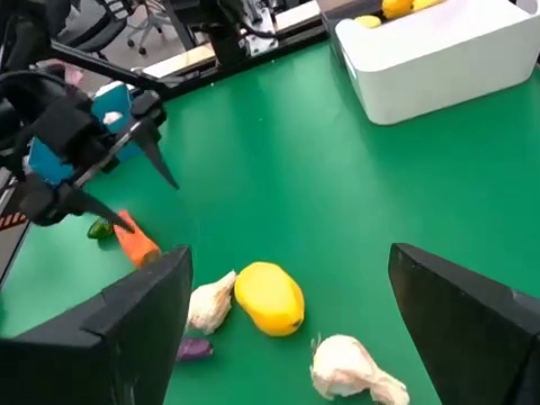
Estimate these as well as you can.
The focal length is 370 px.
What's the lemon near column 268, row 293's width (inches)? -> approx. 1.8 in
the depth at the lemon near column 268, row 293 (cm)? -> approx. 29.6 cm
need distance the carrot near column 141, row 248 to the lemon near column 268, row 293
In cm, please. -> approx. 17.7 cm
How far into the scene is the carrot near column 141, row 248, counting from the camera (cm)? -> approx. 40.7 cm
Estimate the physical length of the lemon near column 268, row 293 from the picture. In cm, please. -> approx. 6.6 cm
